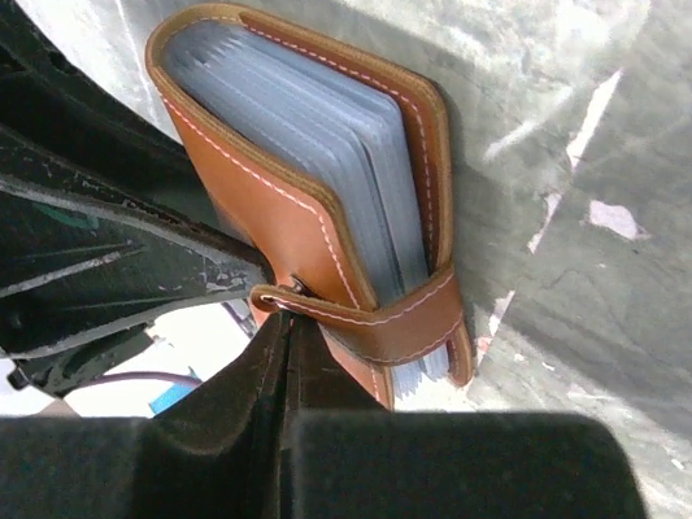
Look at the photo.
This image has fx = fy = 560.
Prompt: Depth to the spot at pixel x=104, y=205, please. Report lengths in inches. Just the number.
Response: 5.4

Prompt: From this vantage point, how far off is the spot at pixel x=114, y=340? Report lengths in inches. Just the number.
Response: 14.7

Prompt: Compute the depth of the spot at pixel x=283, y=190 in camera coordinates. Report lengths in inches. Just the number.
Response: 3.8

Prompt: What's the distance between the spot at pixel x=579, y=277 and the spot at pixel x=104, y=205? Report lengths in inches. Just the number.
Response: 4.3

Prompt: Give the depth of the spot at pixel x=579, y=277 relative to the camera. Report lengths in inches. Just the number.
Response: 3.8

